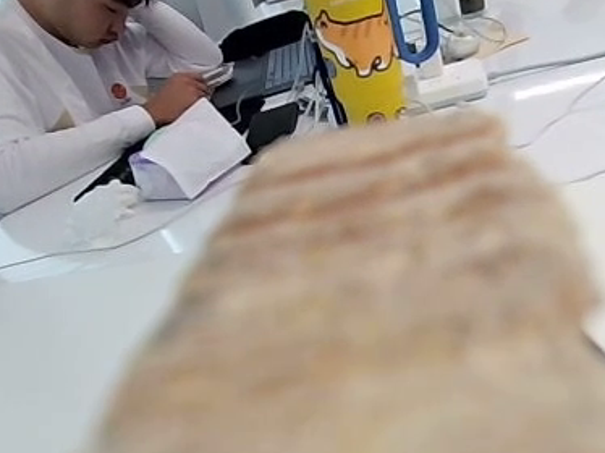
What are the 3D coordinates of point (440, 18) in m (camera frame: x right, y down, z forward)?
(0.282, -0.425, 0.974)

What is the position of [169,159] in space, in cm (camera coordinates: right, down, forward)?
(-16.2, -8.3, 63.6)

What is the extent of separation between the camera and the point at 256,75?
3.462 ft

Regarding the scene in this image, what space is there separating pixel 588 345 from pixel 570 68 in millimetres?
449

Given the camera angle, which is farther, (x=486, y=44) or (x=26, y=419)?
(x=486, y=44)

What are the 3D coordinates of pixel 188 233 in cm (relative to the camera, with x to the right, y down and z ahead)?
(-12.6, 0.8, 57.8)

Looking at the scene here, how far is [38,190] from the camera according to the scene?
0.836m

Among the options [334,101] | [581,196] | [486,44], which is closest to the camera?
[581,196]

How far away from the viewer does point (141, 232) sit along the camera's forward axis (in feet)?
2.040

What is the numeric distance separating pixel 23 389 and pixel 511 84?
61.2 cm

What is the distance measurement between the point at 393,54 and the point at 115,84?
851mm

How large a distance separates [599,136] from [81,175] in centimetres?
77.7

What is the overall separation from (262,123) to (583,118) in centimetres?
46.3

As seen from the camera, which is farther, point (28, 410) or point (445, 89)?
point (445, 89)

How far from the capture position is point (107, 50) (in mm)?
1163

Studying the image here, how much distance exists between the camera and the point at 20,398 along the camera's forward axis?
0.435 metres

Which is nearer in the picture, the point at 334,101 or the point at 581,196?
the point at 581,196

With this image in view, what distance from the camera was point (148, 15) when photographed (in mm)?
1178

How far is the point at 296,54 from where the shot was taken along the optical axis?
1096 mm

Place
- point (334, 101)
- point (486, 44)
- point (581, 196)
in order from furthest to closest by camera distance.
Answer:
point (486, 44)
point (334, 101)
point (581, 196)

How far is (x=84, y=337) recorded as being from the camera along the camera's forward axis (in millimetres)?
475

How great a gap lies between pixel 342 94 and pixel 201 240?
223 millimetres

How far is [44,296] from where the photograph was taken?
1.864 feet
